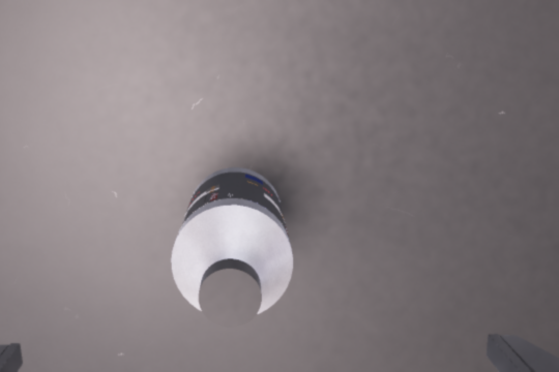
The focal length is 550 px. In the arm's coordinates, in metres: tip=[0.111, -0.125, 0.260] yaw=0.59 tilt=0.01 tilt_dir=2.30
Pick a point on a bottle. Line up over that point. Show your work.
Bottle: pixel (233, 248)
Spot straight below the gripper: (247, 152)
Error right in the image ≈ -0.008 m
Error up in the image ≈ -0.027 m
Image right, in the arm's axes = (cos(yaw), sin(yaw)) = (cos(0.59), sin(0.59)) = (0.831, 0.556)
Image up, in the arm's axes = (-sin(yaw), cos(yaw)) = (-0.556, 0.831)
Move = error right * image right + error up * image up = -0.008 * (0.831, 0.556) + (-0.027) * (-0.556, 0.831) = (0.008, -0.027) m
Goal = tip + move = (0.111, -0.125) + (0.008, -0.027) = (0.119, -0.152) m
Distance to move = sqrt(0.008^2 + (-0.027)^2) = 0.028 m
Lined up to begin with (within 0.02 m)? 0.028 >= 0.02, so no
